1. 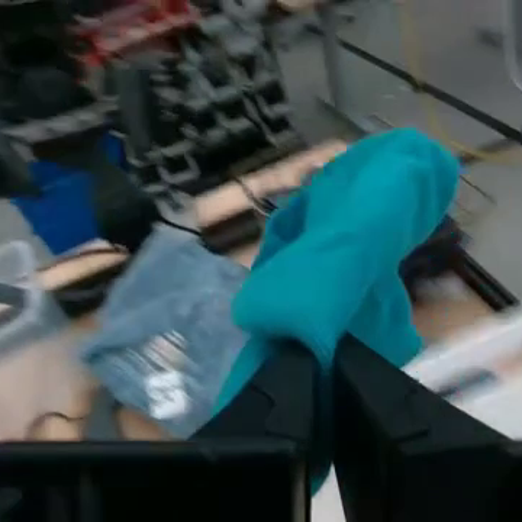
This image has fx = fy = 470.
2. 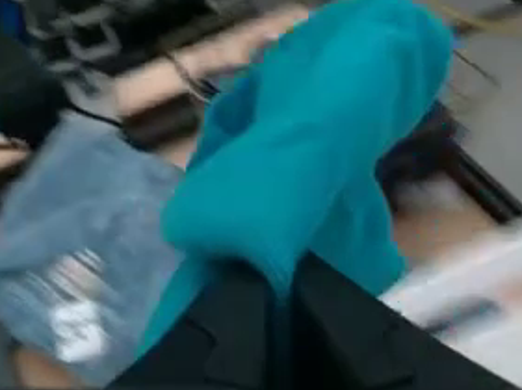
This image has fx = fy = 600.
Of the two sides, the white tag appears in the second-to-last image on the left.
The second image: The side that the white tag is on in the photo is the left.
